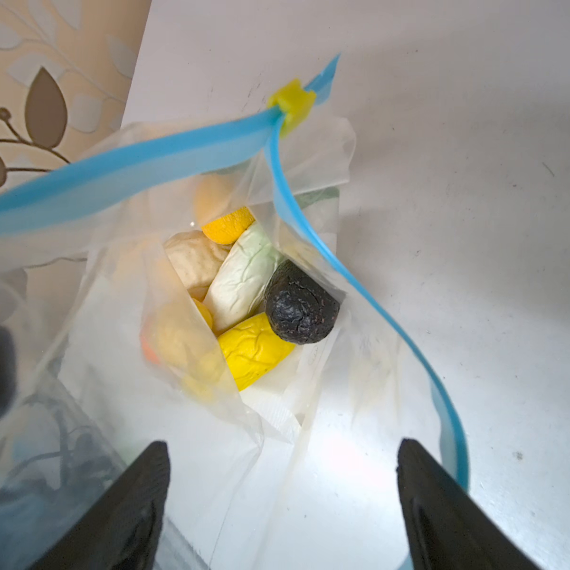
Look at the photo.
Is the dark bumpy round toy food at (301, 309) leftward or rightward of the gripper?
right
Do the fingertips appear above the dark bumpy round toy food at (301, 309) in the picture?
no
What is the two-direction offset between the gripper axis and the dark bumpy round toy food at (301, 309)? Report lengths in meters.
right: 0.015 m, down: 0.027 m
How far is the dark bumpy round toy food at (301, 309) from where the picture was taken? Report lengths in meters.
about 0.213 m
